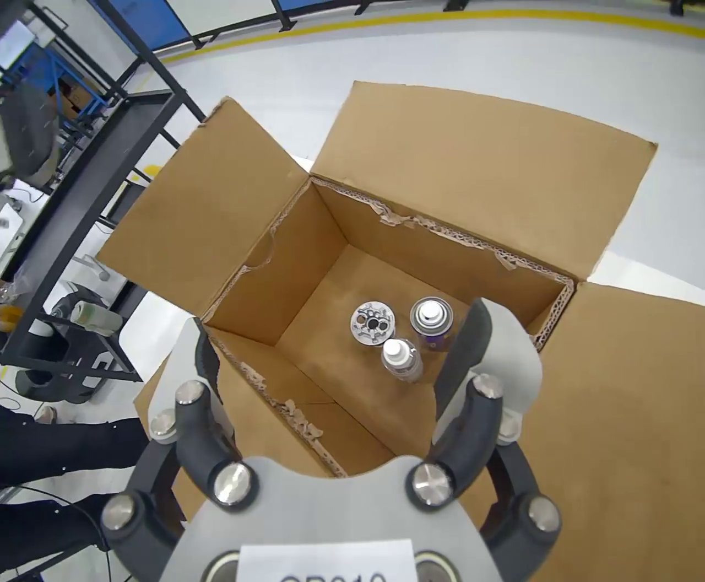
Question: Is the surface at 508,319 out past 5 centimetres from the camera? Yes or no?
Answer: Yes.

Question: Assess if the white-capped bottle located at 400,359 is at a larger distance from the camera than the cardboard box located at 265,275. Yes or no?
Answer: No.

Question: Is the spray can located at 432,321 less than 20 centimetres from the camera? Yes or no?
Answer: No.

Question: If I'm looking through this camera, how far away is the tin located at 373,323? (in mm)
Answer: ~345 millimetres.

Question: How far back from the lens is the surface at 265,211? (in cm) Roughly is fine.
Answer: ~32 centimetres.

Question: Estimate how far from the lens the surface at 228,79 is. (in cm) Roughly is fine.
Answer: ~237 centimetres.

